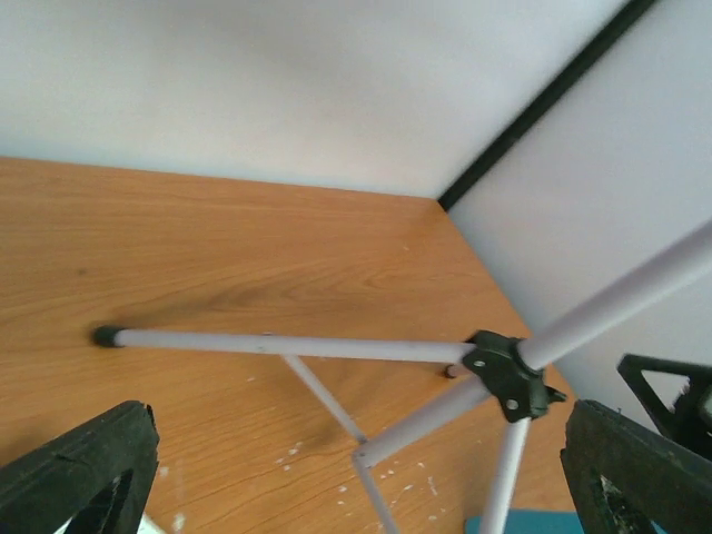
Prompt: what is distance of the spot at (451, 427) to the camera
Use centimetres.
Response: ~53.8 centimeters

Prompt: What's the camera's distance to the spot at (288, 465) (centimetres)?
Response: ~39.3 centimeters

Prompt: Find out if the spot at (68, 334) is farther than 20 centimeters from the camera
Yes or no?
Response: Yes

Prompt: Camera distance of the spot at (101, 378) (centimetres)?
Response: ~35.1 centimeters

Prompt: How far into the scene is the spot at (387, 491), counting from the camera (centimetres)?
Response: ~43.3 centimeters

Prompt: Which has the larger depth value, the spot at (495, 98) or the spot at (359, 333)?
Response: The spot at (495, 98)

Prompt: Could you tell me how far apart the spot at (495, 98) and the spot at (387, 491) really are (centimetres)?
Response: ~64.9 centimeters

